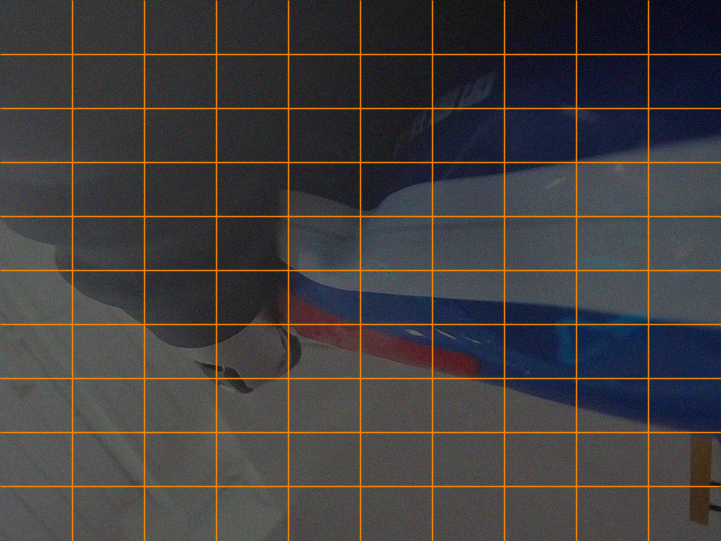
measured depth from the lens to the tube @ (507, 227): 0.046 m
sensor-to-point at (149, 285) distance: 0.071 m
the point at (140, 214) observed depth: 0.060 m
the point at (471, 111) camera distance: 0.063 m
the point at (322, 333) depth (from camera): 0.073 m
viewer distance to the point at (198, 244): 0.068 m
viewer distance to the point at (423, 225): 0.055 m
